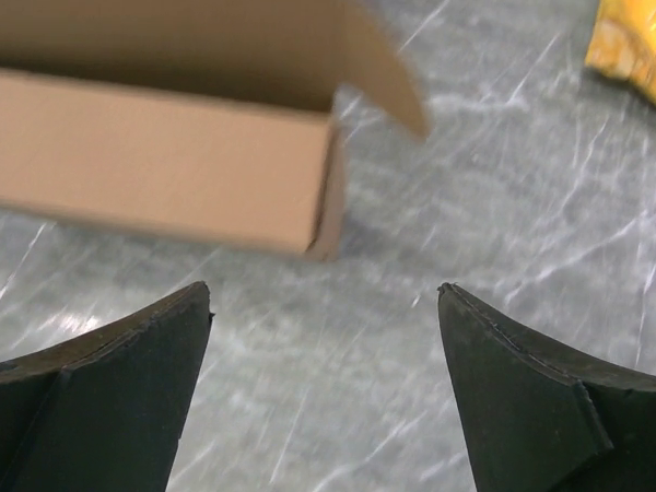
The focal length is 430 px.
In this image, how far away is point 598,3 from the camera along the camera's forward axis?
0.447 m

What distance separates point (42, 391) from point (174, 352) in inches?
2.02

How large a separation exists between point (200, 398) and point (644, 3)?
567 millimetres

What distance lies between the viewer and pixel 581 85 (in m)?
0.434

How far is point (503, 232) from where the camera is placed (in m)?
0.412

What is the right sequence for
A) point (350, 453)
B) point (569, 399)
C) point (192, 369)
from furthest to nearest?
point (350, 453) → point (192, 369) → point (569, 399)

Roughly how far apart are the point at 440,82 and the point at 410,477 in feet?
1.235

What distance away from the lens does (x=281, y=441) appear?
0.381 metres

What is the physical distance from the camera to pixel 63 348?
91 mm

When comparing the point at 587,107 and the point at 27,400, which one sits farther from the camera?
the point at 587,107

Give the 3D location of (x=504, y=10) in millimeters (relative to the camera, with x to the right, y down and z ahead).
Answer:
(186, -249, 441)

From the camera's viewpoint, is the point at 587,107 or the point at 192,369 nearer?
the point at 192,369

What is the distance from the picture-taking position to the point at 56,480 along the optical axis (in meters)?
0.075

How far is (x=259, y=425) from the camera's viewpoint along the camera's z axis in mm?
382

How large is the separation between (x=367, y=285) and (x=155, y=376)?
30.4 centimetres

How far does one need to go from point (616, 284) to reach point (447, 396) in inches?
7.86

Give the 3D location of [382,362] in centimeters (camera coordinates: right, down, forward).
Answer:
(4.9, 10.6, 39.2)

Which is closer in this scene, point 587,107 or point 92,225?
point 92,225

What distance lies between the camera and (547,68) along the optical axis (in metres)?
0.435

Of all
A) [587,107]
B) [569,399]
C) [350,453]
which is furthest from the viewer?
[587,107]

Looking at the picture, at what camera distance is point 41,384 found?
0.068 m

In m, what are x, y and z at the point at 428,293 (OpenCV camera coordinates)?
(0.094, 0.044, 0.402)

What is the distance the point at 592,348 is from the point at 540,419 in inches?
15.61
